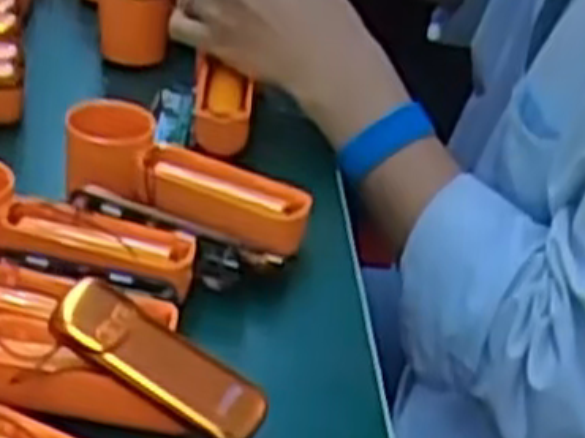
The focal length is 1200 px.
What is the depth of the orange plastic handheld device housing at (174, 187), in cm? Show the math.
Opposite edges: (64, 133), (311, 211)
Physical size ≈ 12.4 cm
Apparent size = √((311 − 64)² + (211 − 133)²) = 259 px
Depth = focal length × physical size / apparent size = 1200 × 12.4 / 259 = 57.5 cm
